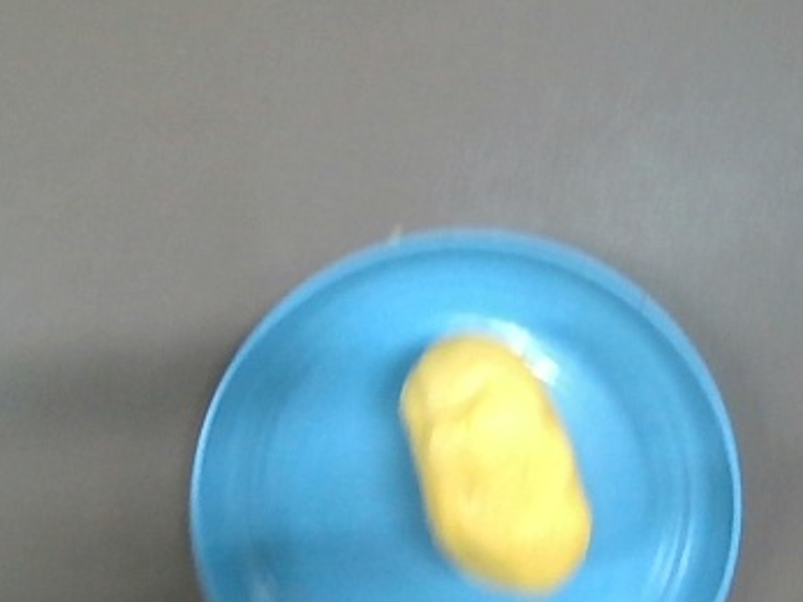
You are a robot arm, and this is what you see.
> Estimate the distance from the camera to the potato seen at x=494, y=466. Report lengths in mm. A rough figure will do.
298 millimeters
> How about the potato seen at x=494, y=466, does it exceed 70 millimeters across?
nope
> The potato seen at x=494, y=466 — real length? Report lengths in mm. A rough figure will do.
90 millimeters
